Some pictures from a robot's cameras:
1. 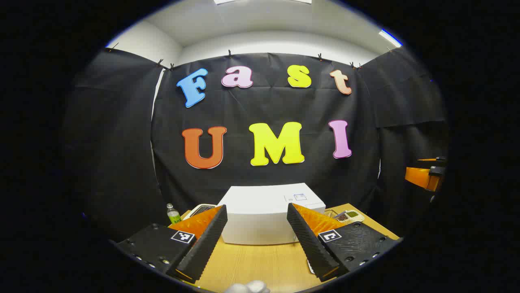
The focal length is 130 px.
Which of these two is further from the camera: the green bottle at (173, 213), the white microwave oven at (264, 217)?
The green bottle is further away.

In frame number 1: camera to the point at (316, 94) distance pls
800 millimeters or so.

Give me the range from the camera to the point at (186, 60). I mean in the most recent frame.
It's 751 millimeters away.

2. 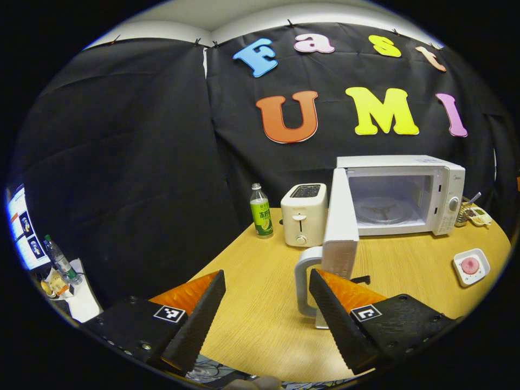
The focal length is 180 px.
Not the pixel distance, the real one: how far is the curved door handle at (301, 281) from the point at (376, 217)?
Close to 434 millimeters.

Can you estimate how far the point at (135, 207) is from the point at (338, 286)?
Around 755 millimeters.

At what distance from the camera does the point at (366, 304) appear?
Somewhere near 71 millimeters.

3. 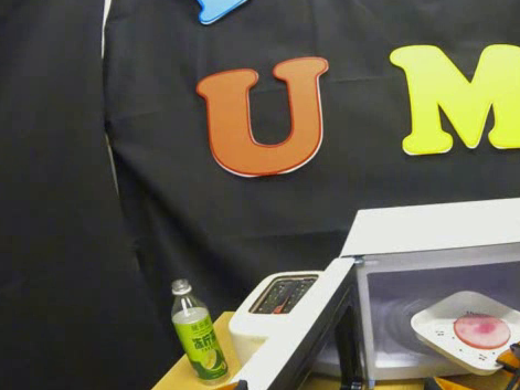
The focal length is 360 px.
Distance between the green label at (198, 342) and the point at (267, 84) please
approx 615 millimeters

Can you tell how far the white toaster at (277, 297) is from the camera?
The depth is 493 millimeters.

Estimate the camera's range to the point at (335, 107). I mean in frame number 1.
That's 785 millimeters.

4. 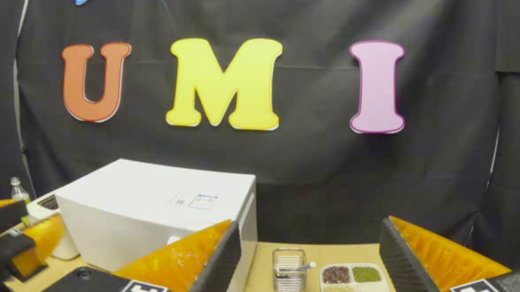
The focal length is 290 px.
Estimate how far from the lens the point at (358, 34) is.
Maybe 745 millimeters.

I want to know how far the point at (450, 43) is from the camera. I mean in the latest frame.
The depth is 685 millimeters.

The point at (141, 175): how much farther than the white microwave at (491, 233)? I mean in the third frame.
That's about 474 millimeters.

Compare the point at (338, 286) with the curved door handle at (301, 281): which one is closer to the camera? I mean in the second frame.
The point at (338, 286) is in front.

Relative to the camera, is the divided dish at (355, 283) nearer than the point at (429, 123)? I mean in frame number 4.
yes

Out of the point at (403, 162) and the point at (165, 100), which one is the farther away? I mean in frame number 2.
The more distant is the point at (165, 100).

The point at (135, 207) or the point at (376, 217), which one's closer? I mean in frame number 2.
The point at (376, 217), it seems.

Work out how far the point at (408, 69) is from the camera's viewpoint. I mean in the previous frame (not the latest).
Roughly 693 millimeters.

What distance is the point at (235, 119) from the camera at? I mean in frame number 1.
The camera is 782 millimeters from the point at (235, 119).

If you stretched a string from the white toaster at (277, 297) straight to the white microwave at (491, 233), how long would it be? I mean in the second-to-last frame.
About 315 millimeters apart.

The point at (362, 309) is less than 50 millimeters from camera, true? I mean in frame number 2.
no

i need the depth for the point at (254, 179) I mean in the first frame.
Looks like 772 millimeters.

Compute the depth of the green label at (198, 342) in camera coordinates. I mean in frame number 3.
501 millimeters, roughly.

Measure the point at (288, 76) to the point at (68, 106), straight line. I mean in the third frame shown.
Just about 529 millimeters.

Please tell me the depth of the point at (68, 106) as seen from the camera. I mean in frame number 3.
Its depth is about 743 millimeters.

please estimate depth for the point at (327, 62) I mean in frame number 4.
Depth: 781 millimeters.

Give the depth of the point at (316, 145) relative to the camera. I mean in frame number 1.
Estimated at 785 millimeters.

